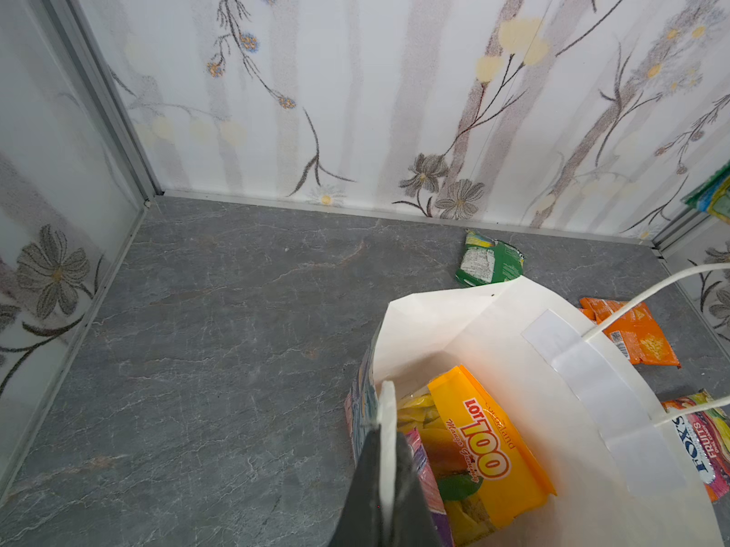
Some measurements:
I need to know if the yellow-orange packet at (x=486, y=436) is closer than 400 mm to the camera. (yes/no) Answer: yes
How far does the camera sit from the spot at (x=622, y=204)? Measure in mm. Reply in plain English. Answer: Somewhere near 677 mm.
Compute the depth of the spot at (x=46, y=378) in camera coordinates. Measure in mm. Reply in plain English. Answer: About 413 mm from the camera.
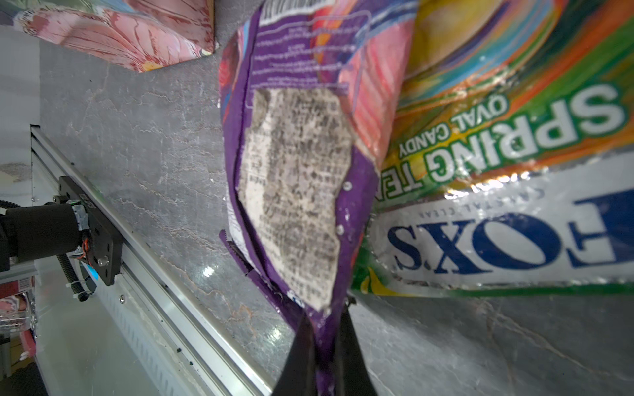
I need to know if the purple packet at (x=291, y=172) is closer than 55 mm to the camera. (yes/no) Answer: no
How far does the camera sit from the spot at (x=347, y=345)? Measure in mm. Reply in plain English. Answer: Somewhere near 66 mm.
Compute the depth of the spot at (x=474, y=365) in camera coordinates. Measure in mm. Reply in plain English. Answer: About 104 mm from the camera.
